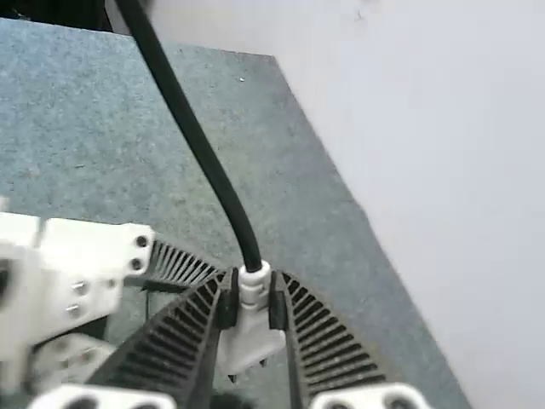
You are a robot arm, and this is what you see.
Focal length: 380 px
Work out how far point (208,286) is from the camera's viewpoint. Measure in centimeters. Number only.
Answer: 11.4
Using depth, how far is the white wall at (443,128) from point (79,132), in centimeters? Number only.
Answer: 46.2
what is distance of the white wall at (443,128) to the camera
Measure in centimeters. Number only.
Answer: 51.2
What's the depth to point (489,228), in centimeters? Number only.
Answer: 47.4
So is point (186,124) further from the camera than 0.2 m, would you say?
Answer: no
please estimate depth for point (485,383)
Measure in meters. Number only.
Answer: 0.491
